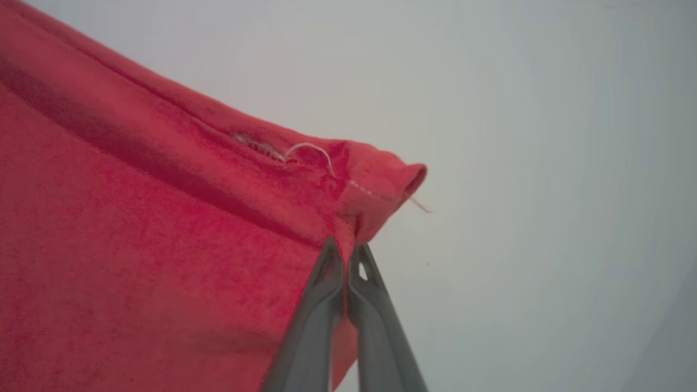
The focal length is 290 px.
Operator: For this image, determine the depth of the point at (x=196, y=201). Measure in centimeters.
Robot: 17.3 cm
Operator: What distance separates the point at (x=260, y=211) from the camera in centimeters?
Robot: 16.8 cm
Operator: Determine the distance from the point at (x=133, y=272) to the point at (x=141, y=194). Measure in centimeters.
Robot: 4.8 cm
